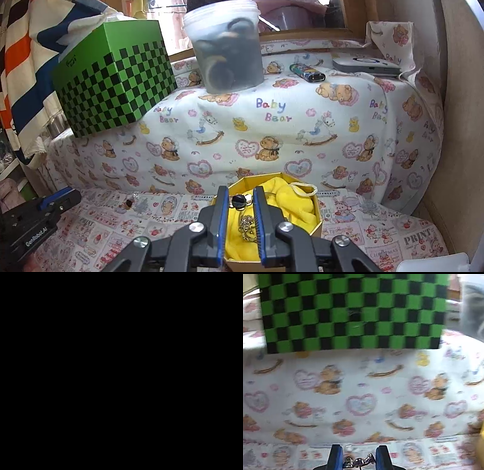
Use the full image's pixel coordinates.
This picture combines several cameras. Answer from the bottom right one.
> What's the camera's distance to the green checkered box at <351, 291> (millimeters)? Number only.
156
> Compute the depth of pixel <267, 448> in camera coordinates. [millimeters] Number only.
235
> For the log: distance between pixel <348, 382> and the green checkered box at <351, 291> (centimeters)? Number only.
10.3
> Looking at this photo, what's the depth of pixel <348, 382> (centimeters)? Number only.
22.0
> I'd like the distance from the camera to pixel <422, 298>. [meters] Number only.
0.164
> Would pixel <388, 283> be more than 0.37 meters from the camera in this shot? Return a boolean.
false
